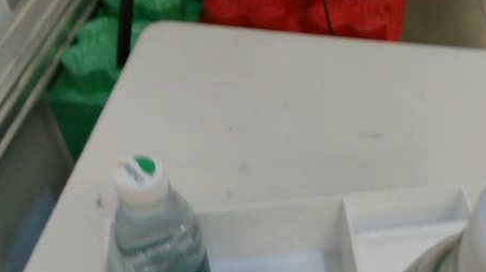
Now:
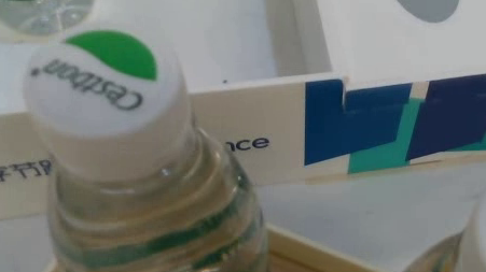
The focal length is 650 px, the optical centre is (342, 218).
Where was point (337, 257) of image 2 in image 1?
out of view
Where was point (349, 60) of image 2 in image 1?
out of view
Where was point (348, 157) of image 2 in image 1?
out of view
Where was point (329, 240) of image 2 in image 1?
out of view
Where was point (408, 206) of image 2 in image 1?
out of view
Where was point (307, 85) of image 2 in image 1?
out of view
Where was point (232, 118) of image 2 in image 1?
out of view
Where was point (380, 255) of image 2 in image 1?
out of view
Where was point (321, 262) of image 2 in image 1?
out of view
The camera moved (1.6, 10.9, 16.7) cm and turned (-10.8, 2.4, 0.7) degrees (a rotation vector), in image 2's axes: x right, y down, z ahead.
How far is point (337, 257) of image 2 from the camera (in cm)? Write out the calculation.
In image 1: out of view, so can't triangulate
Depth ≈ 30.7 cm
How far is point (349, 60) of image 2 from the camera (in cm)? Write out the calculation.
In image 1: out of view, so can't triangulate
Depth ≈ 29.0 cm
